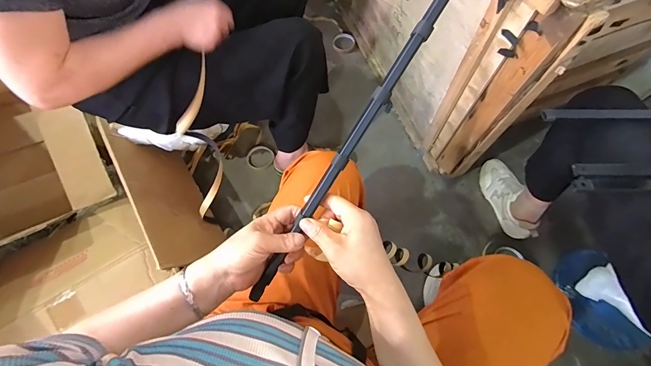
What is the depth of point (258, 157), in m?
1.021
